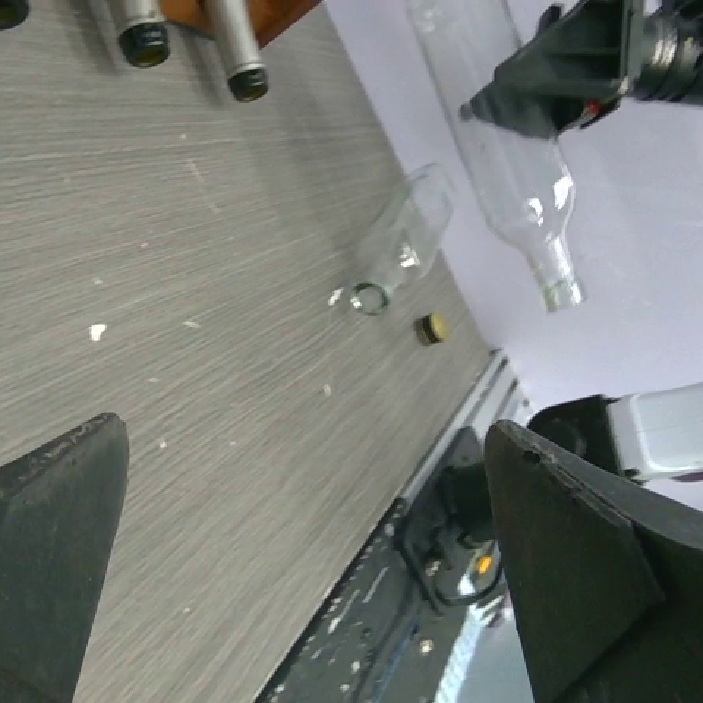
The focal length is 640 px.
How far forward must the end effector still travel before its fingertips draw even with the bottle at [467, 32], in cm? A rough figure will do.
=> 36 cm
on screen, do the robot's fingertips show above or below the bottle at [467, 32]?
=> below
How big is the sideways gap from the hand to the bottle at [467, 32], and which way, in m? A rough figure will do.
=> right: 0.11 m
